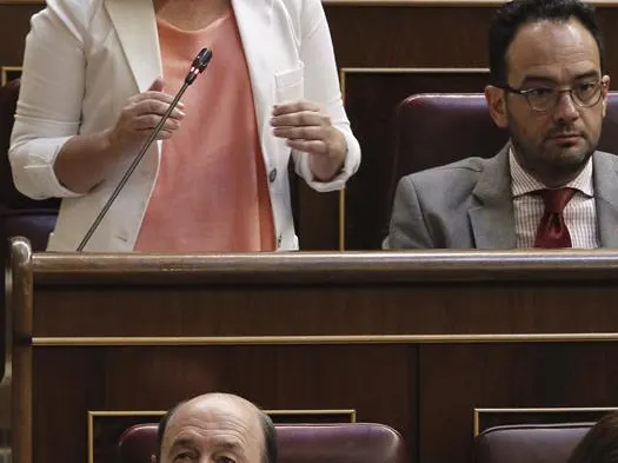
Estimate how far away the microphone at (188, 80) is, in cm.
1071.2
